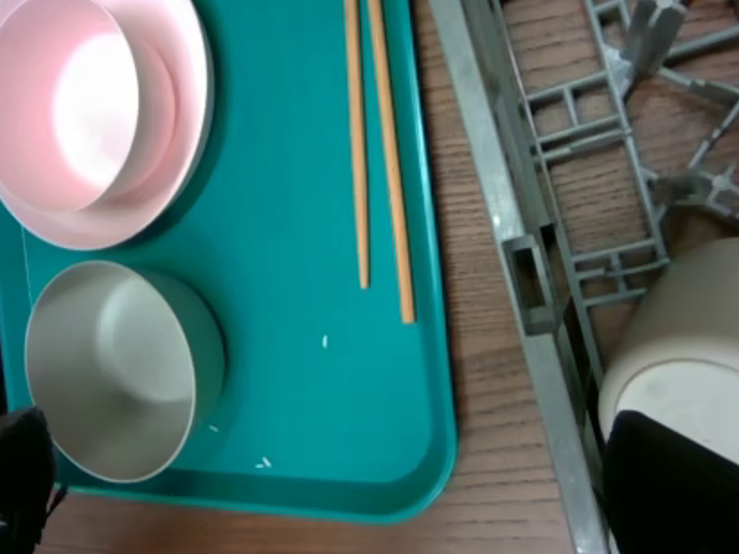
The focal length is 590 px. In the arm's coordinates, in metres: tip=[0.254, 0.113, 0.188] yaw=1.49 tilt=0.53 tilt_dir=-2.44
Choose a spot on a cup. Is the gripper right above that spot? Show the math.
Cup: pixel (736, 367)
Spot straight below the gripper: (487, 279)
Offset right in the picture ~ 0.075 m
Offset up in the picture ~ -0.002 m
Picture right, in the arm's axes = (cos(yaw), sin(yaw)) = (cos(1.49), sin(1.49)) = (0.081, 0.997)
Picture up, in the arm's axes = (-sin(yaw), cos(yaw)) = (-0.997, 0.081)
Move = offset right * picture right + offset up * picture up = 0.075 * (0.081, 0.997) + (-0.002) * (-0.997, 0.081) = (0.008, 0.075) m
New position = tip + move = (0.254, 0.113) + (0.008, 0.075) = (0.262, 0.188) m
Distance to move = sqrt(0.008**2 + 0.075**2) = 0.075 m
Lined up (within 0.02 m)? 0.075 >= 0.02, so no
